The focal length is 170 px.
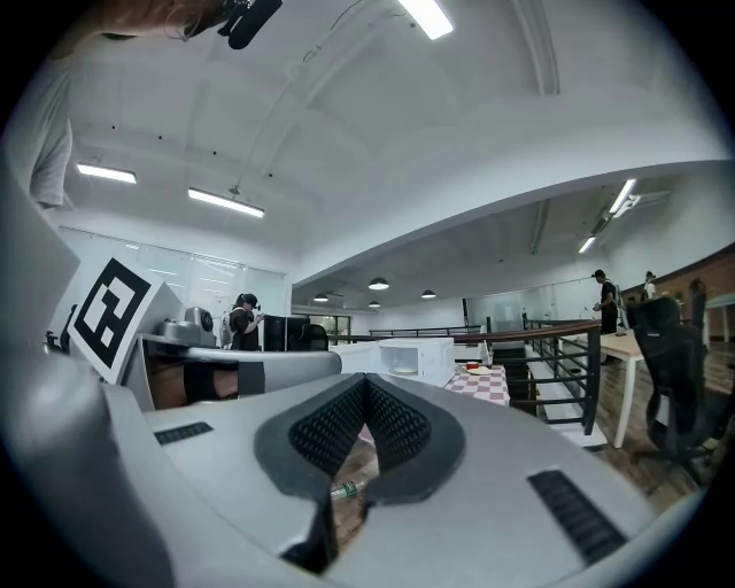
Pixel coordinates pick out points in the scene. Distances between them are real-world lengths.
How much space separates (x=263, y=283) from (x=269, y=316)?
2.187 meters

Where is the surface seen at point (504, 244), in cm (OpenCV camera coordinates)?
(410.4, -147.2, 433.7)

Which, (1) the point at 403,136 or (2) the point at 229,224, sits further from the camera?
(2) the point at 229,224

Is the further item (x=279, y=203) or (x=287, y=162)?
(x=279, y=203)

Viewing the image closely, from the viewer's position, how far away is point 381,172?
7.855 feet

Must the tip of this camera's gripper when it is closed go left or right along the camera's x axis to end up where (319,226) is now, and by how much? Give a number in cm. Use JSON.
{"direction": "left", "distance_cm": 103.5}

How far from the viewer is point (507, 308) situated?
5.196 metres

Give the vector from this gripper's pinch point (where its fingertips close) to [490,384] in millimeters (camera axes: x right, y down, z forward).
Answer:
(668, 441, 651)

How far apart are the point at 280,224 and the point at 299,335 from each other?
3.312 m

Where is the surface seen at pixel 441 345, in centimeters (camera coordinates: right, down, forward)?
(38.0, 27.2, 84.2)

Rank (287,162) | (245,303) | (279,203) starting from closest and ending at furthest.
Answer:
(245,303) < (287,162) < (279,203)

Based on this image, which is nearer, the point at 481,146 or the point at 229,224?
the point at 481,146

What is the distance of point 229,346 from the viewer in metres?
1.752

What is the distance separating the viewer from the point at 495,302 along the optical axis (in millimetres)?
5525

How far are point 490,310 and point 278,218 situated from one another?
7391 millimetres

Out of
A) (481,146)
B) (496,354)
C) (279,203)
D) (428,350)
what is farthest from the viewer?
(496,354)

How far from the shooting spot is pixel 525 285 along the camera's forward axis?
442.0 centimetres

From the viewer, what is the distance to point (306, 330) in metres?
1.821

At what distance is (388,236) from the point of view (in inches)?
83.79

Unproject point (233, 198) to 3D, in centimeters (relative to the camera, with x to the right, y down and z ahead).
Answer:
(-211.4, -148.8, 211.2)

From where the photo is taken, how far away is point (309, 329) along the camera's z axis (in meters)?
1.877

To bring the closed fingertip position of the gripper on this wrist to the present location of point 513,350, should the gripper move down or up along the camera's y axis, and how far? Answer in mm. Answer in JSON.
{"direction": "down", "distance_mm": 1954}

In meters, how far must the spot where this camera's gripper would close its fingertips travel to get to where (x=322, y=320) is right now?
6.853

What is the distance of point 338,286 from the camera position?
703.2 cm

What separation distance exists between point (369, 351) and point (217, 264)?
12.055ft

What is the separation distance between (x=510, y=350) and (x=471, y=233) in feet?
14.075

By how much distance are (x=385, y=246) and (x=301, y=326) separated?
1556mm
